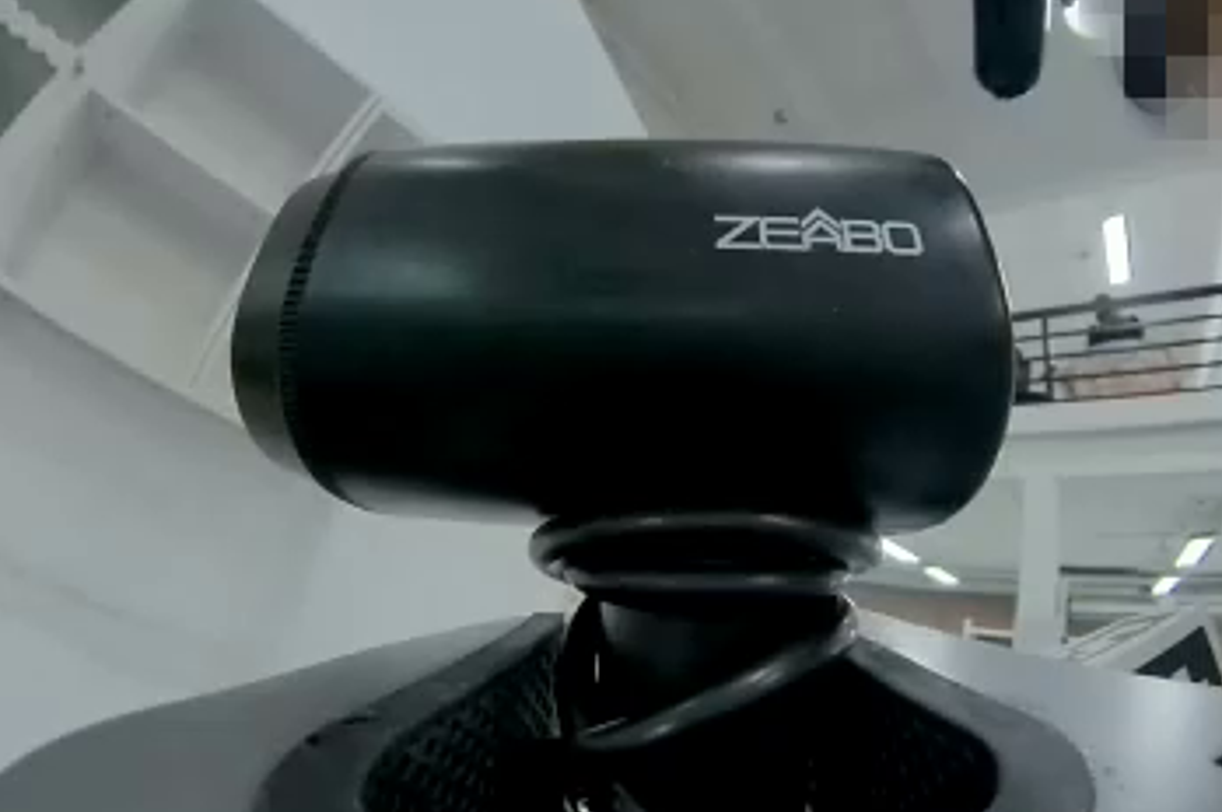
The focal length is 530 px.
50 millimetres of clearance, enough for the barrel? Return a boolean. False
How far is the barrel from where the picture was taken? [millimeters] Tell me briefly. 83 millimetres, roughly.
